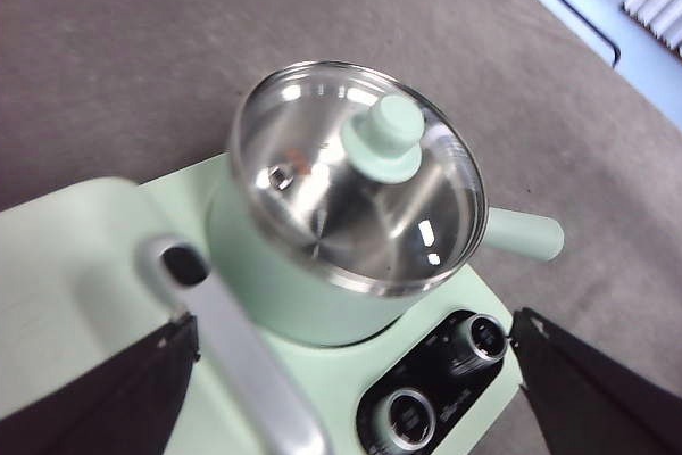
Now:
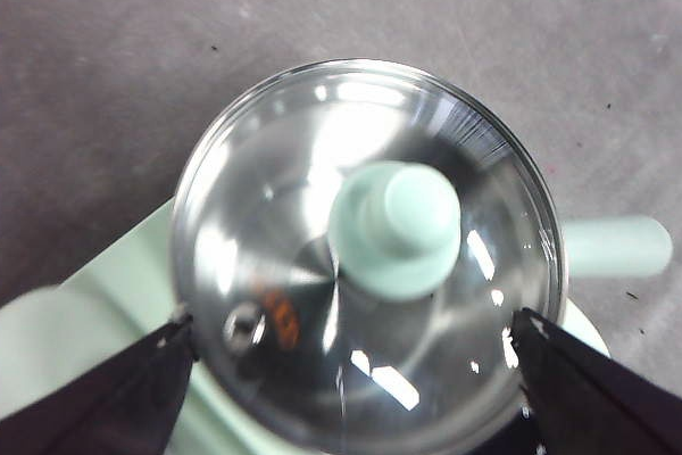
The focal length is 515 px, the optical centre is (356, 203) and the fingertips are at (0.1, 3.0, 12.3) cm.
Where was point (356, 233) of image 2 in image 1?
[356, 138]
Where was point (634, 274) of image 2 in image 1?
[534, 252]
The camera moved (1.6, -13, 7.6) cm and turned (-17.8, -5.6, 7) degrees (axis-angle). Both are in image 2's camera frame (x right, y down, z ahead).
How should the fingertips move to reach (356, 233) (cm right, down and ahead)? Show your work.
Match in image 1: (356, 138)
Lens distortion: small
Corrected for the turn = (356, 138) rotated by (17.8, 5.6, -7) degrees = (390, -40)
Parallax in y = -40 - 233 = -273 px
Pixels from centre = -40 - 203 = -243 px
Depth = (focal length × move down - pixels from centre × move ahead) / parallax = (515 × (-13) - (-243) × 7.6) / (-273) = (-6695 - (-1846.8)) / (-273) = -4848.2 / (-273) = 17.8 cm
Right of the camera = (x - centre x) × depth / focal length = (356 - 356) × 17.8 / 515 = 0.0 cm
Down from the camera = (y - centre y) × depth / focal length = (233 - 203) × 17.8 / 515 = 1.0 cm
Offset = (right, down, depth) - fingertips = (0.0, 1.0, 17.8) - (0.1, 3.0, 12.3) = (-0.1, -2.0, 5.5) cm
Between the fingers? no
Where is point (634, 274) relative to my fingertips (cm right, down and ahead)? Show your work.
Match in image 1: (534, 252)
Lens distortion: small
Corrected for the turn = (534, 252) rotated by (17.8, 5.6, -7) degrees = (593, 62)
Parallax in y = 62 - 274 = -212 px
Pixels from centre = 62 - 203 = -141 px
Depth = (focal length × move down - pixels from centre × move ahead) / parallax = (515 × (-13) - (-141) × 7.6) / (-212) = (-6695 - (-1071.6)) / (-212) = -5623.4 / (-212) = 26.5 cm
Right of the camera = (x - centre x) × depth / focal length = (634 - 356) × 26.5 / 515 = 14.3 cm
Down from the camera = (y - centre y) × depth / focal length = (274 - 203) × 26.5 / 515 = 3.7 cm
Offset = (right, down, depth) - fingertips = (14.3, 3.7, 26.5) - (0.1, 3.0, 12.3) = (14.2, 0.7, 14.2) cm
Between the fingers? no
